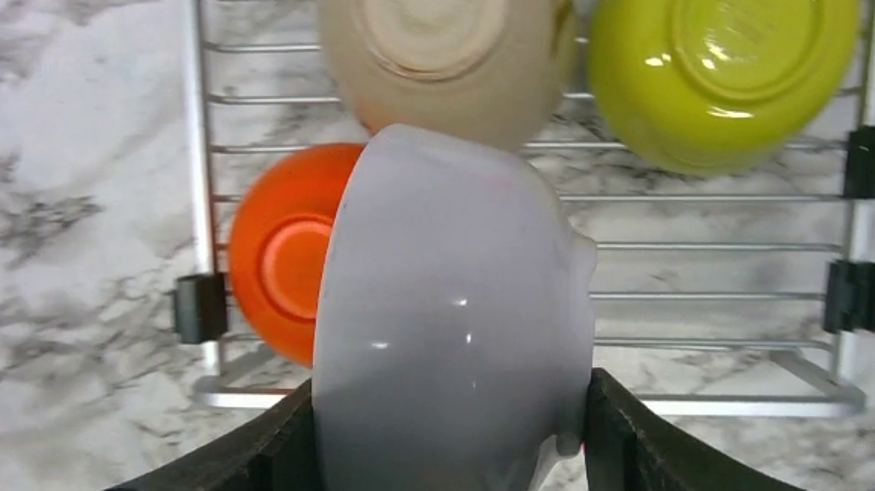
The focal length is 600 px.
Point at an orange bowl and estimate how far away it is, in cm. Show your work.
Position in the image: (275, 270)
Endpoints: (261, 338), (306, 150)
Apparent size = sqrt((306 - 261)^2 + (338 - 150)^2) = 193 px
Physical size ≈ 8.6 cm
Depth = focal length * physical size / apparent size = 600 * 8.6 / 193 = 26.7 cm
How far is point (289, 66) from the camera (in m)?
0.32
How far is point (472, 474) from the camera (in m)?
0.12
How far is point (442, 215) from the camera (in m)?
0.12
